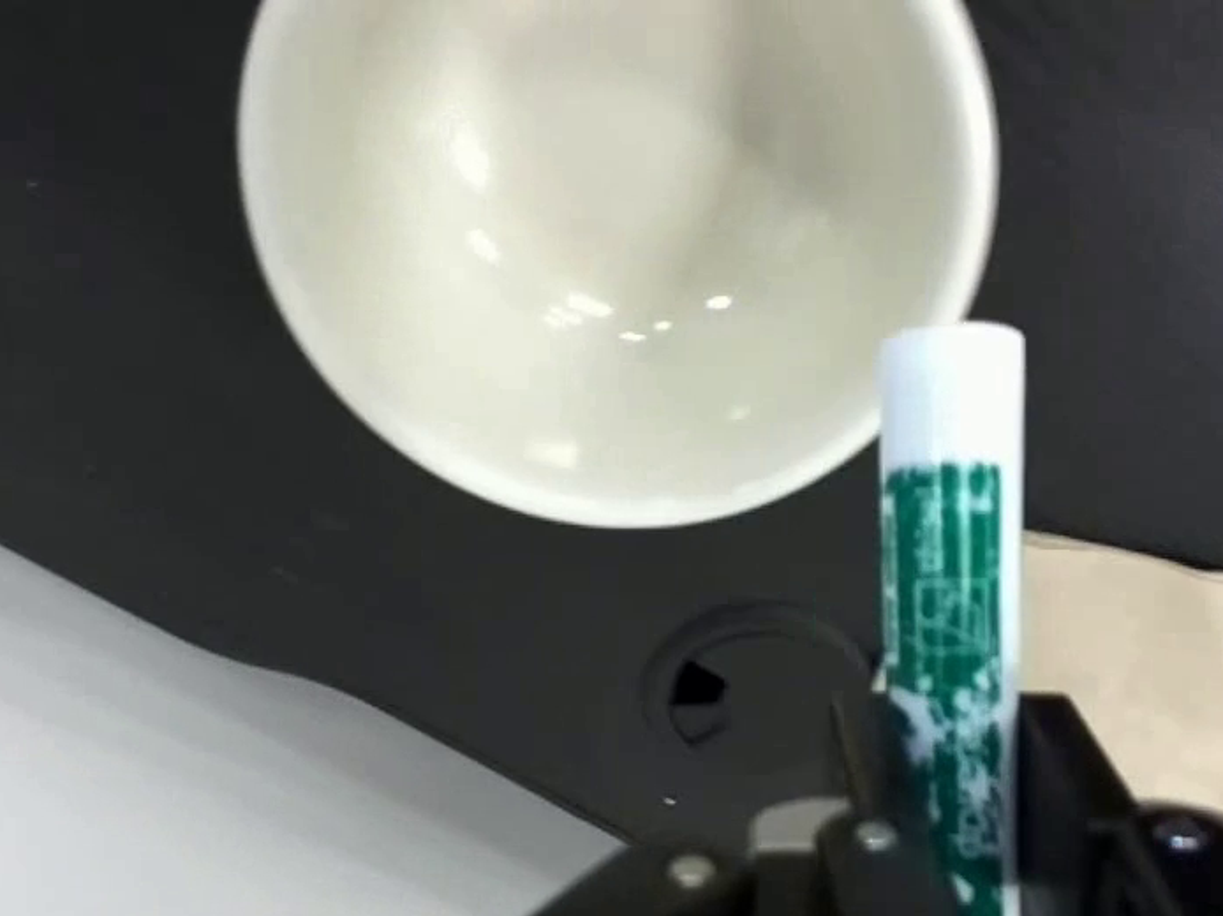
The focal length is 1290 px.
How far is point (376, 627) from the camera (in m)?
0.368
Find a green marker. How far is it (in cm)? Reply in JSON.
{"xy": [950, 367], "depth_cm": 16.0}
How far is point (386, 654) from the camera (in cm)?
37.3
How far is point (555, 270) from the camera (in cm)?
28.8
